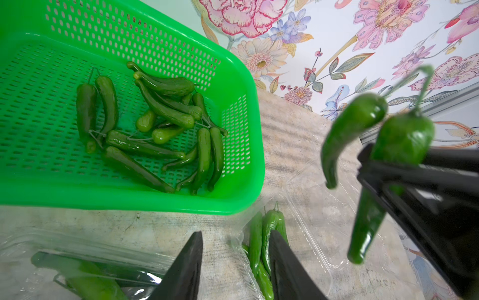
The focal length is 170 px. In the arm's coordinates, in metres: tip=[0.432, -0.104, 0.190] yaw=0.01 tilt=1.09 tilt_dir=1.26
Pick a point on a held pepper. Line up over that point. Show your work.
Held pepper: at (404, 138)
Spot straight below the gripper: (170, 247)
Gap right in the picture ~ 0.051 m
Gap up in the picture ~ 0.040 m
Picture right, in the arm's axes = (cos(yaw), sin(yaw)) = (cos(0.01), sin(0.01)) = (1.000, 0.010)
Picture up, in the arm's axes = (-sin(yaw), cos(yaw)) = (-0.010, 1.000)
Move = gap right * picture right + gap up * picture up = 0.051 * (1.000, 0.010) + 0.040 * (-0.010, 1.000) = (0.051, 0.041) m
Target = tip + move = (0.432, -0.104) + (0.051, 0.041) = (0.483, -0.063) m
Distance to move = sqrt(0.051**2 + 0.041**2) = 0.065 m
Lined up already (within 0.02 m)? 0.065 >= 0.02, so no
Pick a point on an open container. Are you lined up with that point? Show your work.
Open container: at (311, 247)
Spot straight below the gripper: (170, 247)
Gap right in the picture ~ 0.287 m
Gap up in the picture ~ 0.001 m
Picture right, in the arm's axes = (cos(yaw), sin(yaw)) = (cos(0.01), sin(0.01)) = (1.000, 0.010)
Picture up, in the arm's axes = (-sin(yaw), cos(yaw)) = (-0.010, 1.000)
Move = gap right * picture right + gap up * picture up = 0.287 * (1.000, 0.010) + 0.001 * (-0.010, 1.000) = (0.287, 0.004) m
Target = tip + move = (0.432, -0.104) + (0.287, 0.004) = (0.719, -0.100) m
Distance to move = sqrt(0.287**2 + 0.004**2) = 0.287 m
Lined up (within 0.02 m)? 0.287 >= 0.02, so no
